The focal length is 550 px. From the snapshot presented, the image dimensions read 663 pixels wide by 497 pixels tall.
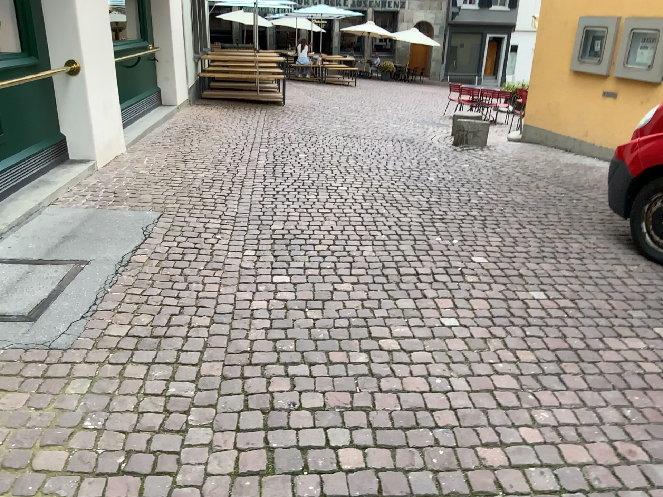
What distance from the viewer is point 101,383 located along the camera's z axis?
7.76 feet

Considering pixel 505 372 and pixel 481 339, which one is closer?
pixel 505 372

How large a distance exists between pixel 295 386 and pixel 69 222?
2.55 meters

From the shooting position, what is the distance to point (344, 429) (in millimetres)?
2184

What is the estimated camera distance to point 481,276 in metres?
3.66

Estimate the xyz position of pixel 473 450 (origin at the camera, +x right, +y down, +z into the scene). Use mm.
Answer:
(570, 777, 2121)

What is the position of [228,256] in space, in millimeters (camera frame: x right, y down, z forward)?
(-673, 51, 3779)

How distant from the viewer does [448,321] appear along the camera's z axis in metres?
3.06

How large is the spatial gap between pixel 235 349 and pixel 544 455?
1.43m

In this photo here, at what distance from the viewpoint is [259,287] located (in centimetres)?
337

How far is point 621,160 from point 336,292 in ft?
8.35

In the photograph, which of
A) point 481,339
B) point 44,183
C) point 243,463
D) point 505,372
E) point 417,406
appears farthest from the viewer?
point 44,183

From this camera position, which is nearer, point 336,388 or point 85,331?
point 336,388

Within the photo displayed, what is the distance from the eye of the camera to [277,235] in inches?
165

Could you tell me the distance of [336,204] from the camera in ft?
16.2

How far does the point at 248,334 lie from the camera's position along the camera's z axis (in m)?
2.84

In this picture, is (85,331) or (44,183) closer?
(85,331)

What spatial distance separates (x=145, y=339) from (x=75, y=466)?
86 centimetres

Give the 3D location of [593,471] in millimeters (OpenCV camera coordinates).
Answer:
(991, 825, 2043)

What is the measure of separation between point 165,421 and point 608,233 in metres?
3.95

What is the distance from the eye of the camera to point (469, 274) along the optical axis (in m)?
3.69

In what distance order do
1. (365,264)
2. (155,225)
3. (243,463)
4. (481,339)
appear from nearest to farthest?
(243,463)
(481,339)
(365,264)
(155,225)

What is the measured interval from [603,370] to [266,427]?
1.69m
